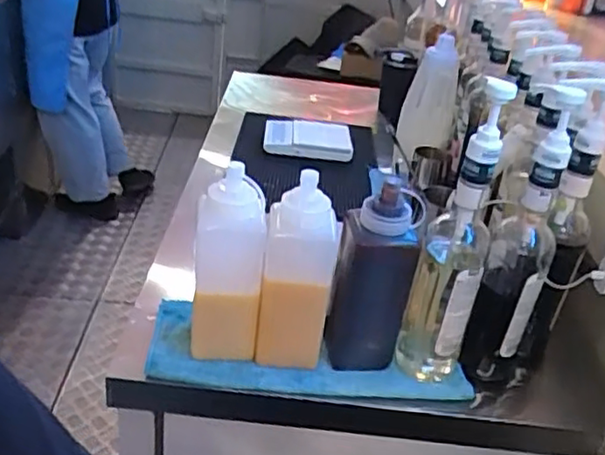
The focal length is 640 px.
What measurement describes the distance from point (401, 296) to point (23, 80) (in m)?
1.965

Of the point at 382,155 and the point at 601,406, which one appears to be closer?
the point at 601,406

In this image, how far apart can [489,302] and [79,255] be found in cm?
182.2

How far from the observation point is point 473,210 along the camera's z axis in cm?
68.8

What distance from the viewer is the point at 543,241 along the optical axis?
0.725 m

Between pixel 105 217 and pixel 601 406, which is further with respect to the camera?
pixel 105 217

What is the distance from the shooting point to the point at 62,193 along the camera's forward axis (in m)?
2.499

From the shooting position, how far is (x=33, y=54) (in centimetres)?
222.0

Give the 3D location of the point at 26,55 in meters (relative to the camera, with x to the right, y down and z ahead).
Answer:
(-0.954, -0.594, 2.221)

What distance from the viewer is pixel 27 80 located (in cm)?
224.5

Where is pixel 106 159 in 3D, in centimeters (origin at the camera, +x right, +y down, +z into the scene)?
(-73.4, -25.3, 240.3)

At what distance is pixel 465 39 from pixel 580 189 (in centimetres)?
60.4

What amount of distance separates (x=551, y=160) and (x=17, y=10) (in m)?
1.971

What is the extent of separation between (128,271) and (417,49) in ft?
4.022

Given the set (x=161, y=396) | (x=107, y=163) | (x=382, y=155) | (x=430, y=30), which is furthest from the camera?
(x=107, y=163)

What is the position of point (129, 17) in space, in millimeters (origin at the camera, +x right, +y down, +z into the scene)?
(-651, -789, 2421)

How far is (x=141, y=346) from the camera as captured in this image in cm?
202.0

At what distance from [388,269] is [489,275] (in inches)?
5.80

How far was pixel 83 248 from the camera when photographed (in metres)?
2.360

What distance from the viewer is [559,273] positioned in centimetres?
76.1

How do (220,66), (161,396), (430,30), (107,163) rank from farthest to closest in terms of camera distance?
(220,66) > (107,163) > (430,30) > (161,396)

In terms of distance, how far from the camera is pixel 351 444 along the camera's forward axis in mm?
787
